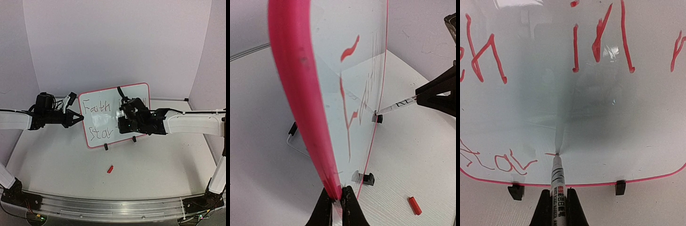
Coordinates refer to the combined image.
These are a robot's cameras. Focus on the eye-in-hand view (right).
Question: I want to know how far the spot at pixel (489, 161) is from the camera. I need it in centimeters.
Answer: Around 17.6 cm

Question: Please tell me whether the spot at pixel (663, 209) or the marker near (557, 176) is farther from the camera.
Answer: The spot at pixel (663, 209)

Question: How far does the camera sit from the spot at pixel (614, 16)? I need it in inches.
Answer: Around 3.1 in

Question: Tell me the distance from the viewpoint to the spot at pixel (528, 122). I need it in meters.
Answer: Around 0.132 m

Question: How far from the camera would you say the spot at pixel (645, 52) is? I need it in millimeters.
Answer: Around 93 mm

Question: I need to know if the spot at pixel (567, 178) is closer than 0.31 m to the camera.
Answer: Yes

